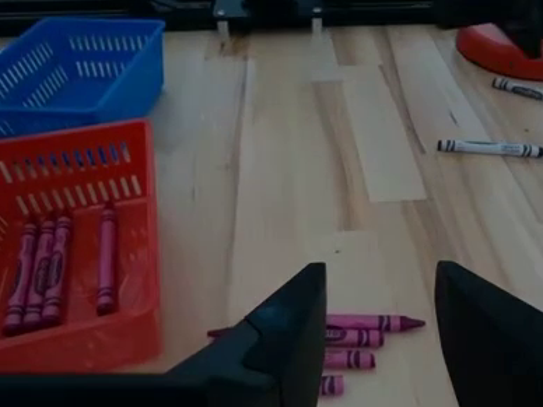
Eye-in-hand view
Horizontally in the frame, is the hand to the right or left of the red basket @ column 7, row 181?
A: left
B: right
B: right
does moving the grey crayon @ column 503, row 83 to the red-brown crayon @ column 107, row 291 mean bringing it closer to the camera or farther from the camera?
A: farther
B: closer
B: closer
If the blue basket @ column 73, row 77 were picked up and set down at the grey crayon @ column 503, row 83, which way would it have moved across the image: left or right?
A: left
B: right
B: right
Would moving right or moving left take the gripper toward the magenta crayon @ column 27, row 242?
A: right
B: left
B: left
Would carrying the magenta crayon @ column 27, row 242 to the blue basket @ column 73, row 77 move it farther from the camera or closer to the camera?
A: farther
B: closer
A: farther
Is it left or right that the red-brown crayon @ column 107, row 291 needs to move in order to be horizontally centred in the image?
A: right
B: left
A: right
